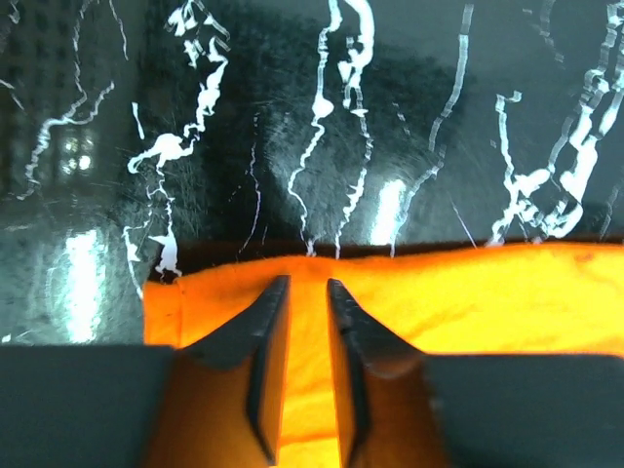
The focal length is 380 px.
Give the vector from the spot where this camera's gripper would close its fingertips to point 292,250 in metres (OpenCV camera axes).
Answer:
(-0.007, -0.014, 0.010)

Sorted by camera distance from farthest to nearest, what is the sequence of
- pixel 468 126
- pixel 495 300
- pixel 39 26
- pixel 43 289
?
1. pixel 495 300
2. pixel 468 126
3. pixel 43 289
4. pixel 39 26

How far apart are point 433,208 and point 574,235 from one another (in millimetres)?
95

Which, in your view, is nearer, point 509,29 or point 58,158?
point 58,158

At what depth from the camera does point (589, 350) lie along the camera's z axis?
23.7 centimetres

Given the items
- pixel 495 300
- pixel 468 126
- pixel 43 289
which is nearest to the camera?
pixel 43 289

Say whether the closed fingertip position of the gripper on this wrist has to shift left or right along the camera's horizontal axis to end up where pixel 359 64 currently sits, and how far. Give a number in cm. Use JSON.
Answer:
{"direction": "right", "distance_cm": 1.9}

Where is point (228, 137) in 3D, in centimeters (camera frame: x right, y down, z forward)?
(-3.0, -3.5, 13.5)

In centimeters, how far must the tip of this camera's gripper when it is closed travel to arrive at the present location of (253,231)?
3.1

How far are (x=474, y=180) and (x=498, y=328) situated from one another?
0.089 metres

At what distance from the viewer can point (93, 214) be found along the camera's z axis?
13.2 centimetres

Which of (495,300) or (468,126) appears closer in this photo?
(468,126)

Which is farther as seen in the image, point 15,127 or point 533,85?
point 533,85

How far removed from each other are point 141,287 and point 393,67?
127 millimetres

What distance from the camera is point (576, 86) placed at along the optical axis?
16.9cm

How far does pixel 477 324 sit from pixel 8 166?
215 millimetres

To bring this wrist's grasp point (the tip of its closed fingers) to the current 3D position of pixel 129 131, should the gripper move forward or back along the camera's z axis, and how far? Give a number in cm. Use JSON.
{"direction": "back", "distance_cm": 2.4}

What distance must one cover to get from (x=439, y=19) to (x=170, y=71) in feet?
0.325

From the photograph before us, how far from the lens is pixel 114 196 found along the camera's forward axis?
0.431ft

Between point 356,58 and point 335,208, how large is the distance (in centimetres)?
5.7

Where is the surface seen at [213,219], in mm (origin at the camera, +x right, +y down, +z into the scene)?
(-38, -7, 145)

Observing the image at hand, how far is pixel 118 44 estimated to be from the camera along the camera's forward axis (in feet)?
0.379

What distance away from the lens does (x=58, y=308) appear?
14.0 centimetres

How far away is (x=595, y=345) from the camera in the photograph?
0.237 m

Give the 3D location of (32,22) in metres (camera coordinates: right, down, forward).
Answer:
(-0.080, -0.061, 0.108)

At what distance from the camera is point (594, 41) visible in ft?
0.534

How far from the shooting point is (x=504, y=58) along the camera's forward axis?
15.4 cm
